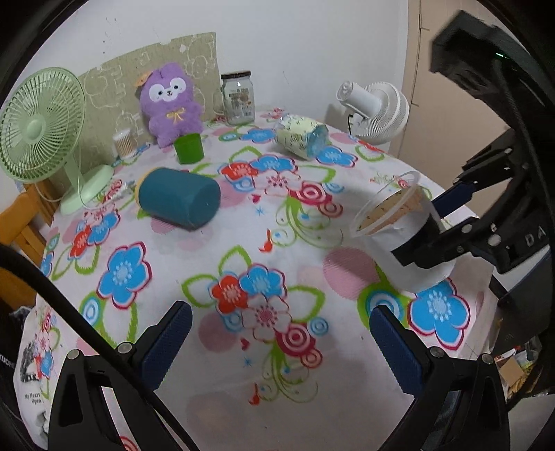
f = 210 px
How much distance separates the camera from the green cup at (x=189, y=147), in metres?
Approximately 0.320 metres.
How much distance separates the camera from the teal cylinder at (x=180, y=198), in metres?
Approximately 0.207 metres.
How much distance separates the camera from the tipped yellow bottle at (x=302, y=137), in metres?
Approximately 0.294 metres.
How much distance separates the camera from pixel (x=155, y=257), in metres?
Approximately 0.213 metres.
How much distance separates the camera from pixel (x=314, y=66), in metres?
Approximately 0.583 metres.
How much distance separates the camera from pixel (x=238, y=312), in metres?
Approximately 0.173 metres.
